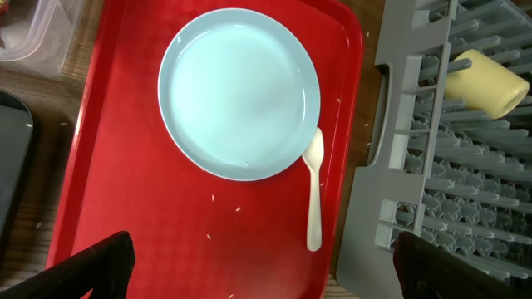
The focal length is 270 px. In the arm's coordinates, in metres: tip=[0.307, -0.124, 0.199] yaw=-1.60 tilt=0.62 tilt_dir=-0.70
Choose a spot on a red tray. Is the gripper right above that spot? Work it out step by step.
Red tray: pixel (125, 207)
Where the gripper would land: (185, 184)
Error right in the picture ≈ -0.057 m
Error up in the picture ≈ -0.022 m
Picture right, in the arm's axes = (cos(yaw), sin(yaw)) = (cos(-1.60), sin(-1.60)) = (-0.029, -1.000)
Picture up, in the arm's axes = (-sin(yaw), cos(yaw)) = (1.000, -0.029)
Move = error right × picture right + error up × picture up = -0.057 × (-0.029, -1.000) + (-0.022) × (1.000, -0.029) = (-0.020, 0.058) m
Target = tip + move = (0.307, -0.124) + (-0.020, 0.058) = (0.287, -0.066) m
Distance to move = √((-0.020)² + 0.058²) = 0.061 m
Lined up (within 0.02 m)? 0.061 ≥ 0.02, so no
